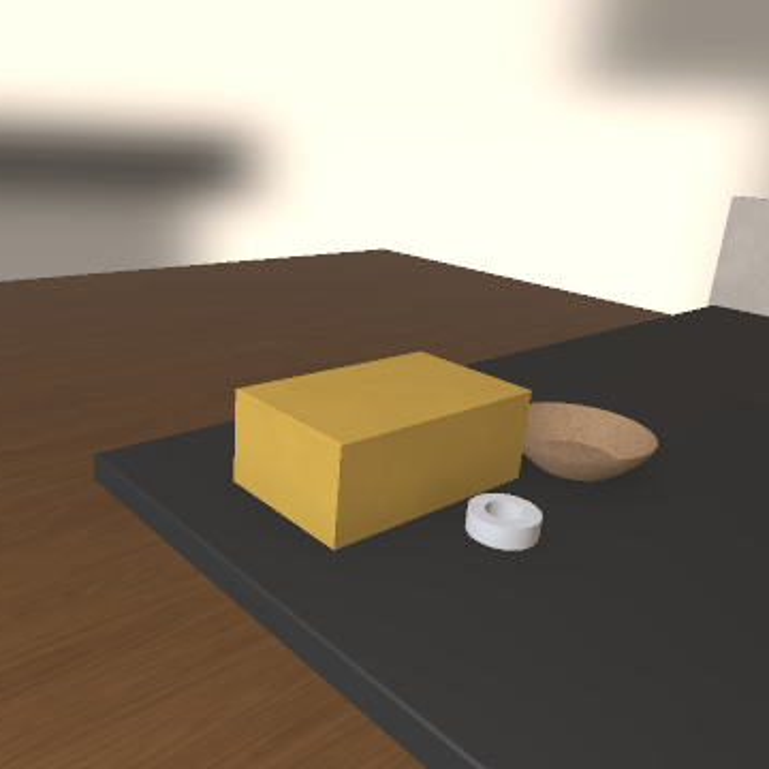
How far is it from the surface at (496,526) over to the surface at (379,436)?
About 11.7cm
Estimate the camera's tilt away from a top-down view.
About 71°
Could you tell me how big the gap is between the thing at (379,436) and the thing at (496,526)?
About 2.4cm
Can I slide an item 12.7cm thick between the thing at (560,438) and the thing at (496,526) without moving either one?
No
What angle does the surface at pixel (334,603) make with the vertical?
About 90°
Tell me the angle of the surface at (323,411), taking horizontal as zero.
About 0°
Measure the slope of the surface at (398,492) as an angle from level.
About 90°
